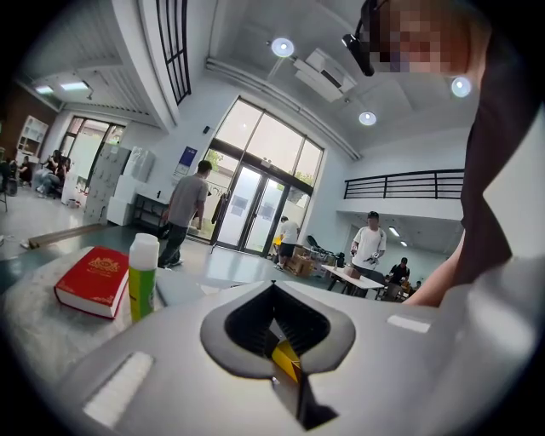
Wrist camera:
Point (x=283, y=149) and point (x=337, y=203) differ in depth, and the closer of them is point (x=283, y=149).
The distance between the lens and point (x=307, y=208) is 4.26 m.
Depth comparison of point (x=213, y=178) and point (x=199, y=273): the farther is point (x=213, y=178).
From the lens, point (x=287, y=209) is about 4.02 m away.
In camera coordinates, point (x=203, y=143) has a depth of 2.63 m.
